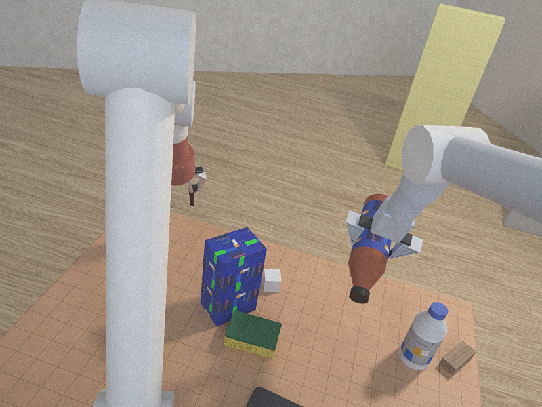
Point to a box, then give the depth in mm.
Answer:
(232, 274), 790 mm

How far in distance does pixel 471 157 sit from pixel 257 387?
504mm

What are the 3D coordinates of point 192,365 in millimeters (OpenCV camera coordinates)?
(-134, 276, 785)

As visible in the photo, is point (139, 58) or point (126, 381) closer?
point (139, 58)

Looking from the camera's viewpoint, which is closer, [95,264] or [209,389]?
[209,389]

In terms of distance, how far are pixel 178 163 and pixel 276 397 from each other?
0.432m

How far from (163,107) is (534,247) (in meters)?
2.338

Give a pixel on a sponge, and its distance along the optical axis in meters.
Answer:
(253, 334), 0.819 meters

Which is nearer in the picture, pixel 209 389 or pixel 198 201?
pixel 209 389

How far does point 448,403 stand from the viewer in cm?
79.7

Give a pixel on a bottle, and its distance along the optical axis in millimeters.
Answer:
(424, 336), 794 millimeters

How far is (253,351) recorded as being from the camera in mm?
817

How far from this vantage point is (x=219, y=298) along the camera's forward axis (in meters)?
0.810

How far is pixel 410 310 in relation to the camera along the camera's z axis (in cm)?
95.9

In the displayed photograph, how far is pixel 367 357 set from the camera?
85.0 cm

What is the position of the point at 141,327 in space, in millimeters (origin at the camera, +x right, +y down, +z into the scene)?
(-121, 116, 431)

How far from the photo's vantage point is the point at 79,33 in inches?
13.08

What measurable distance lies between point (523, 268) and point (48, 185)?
7.221 feet

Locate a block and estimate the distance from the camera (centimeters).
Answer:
(272, 280), 92.5 centimeters

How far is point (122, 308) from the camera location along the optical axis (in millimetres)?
421

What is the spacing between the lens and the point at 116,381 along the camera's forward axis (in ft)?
1.483
